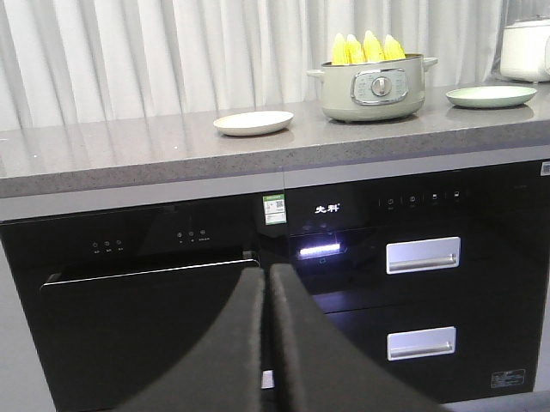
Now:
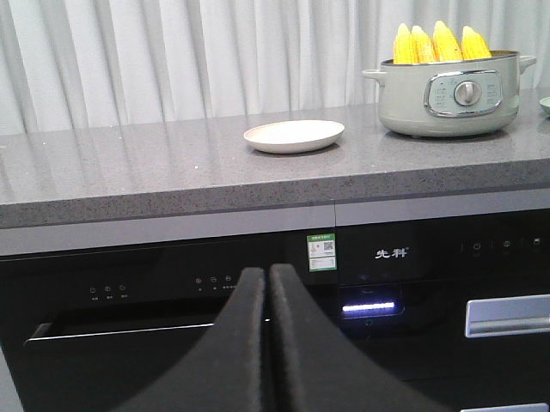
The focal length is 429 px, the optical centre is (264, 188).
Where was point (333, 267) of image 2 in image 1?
[284, 220]
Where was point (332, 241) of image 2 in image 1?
[282, 200]
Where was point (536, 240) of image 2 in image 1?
[434, 196]
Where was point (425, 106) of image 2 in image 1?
[352, 97]
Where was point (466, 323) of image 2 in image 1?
[386, 262]
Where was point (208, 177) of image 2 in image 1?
[185, 153]
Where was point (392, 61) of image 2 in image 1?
[330, 63]
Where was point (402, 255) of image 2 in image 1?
[335, 210]
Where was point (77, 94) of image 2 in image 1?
[68, 94]
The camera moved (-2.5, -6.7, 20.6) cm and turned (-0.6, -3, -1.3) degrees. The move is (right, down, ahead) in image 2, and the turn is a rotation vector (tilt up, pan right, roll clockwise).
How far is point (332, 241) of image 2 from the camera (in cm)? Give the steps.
Same point in image 1: (282, 200)
Lens distortion: small
Corrected for the turn = (282, 200) rotated by (0.6, 3, 1.3) degrees = (304, 196)
Shift in y = 196 - 241 = -45 px
Pixels from centre = 196 - 188 = 8 px
Depth = (focal length * move down - pixels from centre * move ahead) / shift = (429 * (-6.7) - 8 * 20.6) / (-45) = (-2874.3 - 164.8) / (-45) = -3039.1 / (-45) = 67.5 cm
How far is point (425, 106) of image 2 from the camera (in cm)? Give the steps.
Same point in image 1: (352, 97)
Lens distortion: small
Corrected for the turn = (352, 97) rotated by (0.6, 3, 1.3) degrees = (378, 93)
Shift in x = 378 - 425 = -47 px
Pixels from centre = 378 - 264 = 114 px
Depth = (focal length * move right - pixels from centre * move ahead) / shift = (429 * (-2.5) - 114 * 20.6) / (-47) = (-1072.5 - 2348.4) / (-47) = -3420.9 / (-47) = 72.8 cm
